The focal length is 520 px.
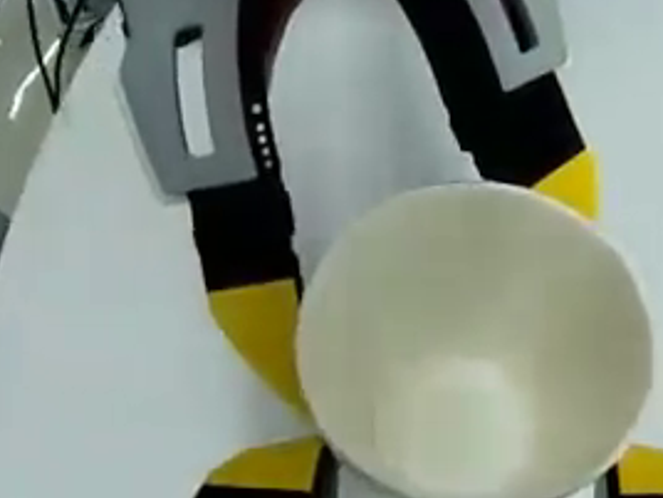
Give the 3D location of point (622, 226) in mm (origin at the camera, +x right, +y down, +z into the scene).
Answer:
(149, -9, 238)

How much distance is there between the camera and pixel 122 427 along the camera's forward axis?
208mm

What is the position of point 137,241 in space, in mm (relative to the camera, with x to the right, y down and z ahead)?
(-103, -2, 262)

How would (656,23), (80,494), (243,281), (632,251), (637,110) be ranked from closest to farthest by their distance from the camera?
(243,281)
(80,494)
(632,251)
(637,110)
(656,23)

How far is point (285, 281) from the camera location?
0.15 meters

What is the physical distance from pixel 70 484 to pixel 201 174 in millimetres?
160

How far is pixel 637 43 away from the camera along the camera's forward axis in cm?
32.9

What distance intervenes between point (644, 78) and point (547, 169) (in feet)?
0.78

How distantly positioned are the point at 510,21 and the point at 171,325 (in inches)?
7.49

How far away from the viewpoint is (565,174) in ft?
0.49

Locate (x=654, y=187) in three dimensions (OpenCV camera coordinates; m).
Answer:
(0.180, -0.033, 0.250)

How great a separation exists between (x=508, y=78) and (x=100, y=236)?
0.23 m

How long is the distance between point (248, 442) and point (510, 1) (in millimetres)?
185

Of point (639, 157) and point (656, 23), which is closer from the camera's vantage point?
point (639, 157)

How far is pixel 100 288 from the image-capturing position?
24.8 cm

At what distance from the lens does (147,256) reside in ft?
0.84

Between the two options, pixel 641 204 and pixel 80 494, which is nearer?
pixel 80 494

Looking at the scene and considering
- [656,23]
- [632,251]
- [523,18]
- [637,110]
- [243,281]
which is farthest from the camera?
[656,23]

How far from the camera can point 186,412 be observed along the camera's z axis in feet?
0.69

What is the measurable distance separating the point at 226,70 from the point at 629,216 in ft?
0.72

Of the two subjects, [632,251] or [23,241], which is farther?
[23,241]

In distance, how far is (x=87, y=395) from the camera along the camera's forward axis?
217mm

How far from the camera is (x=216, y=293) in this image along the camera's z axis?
15.4cm
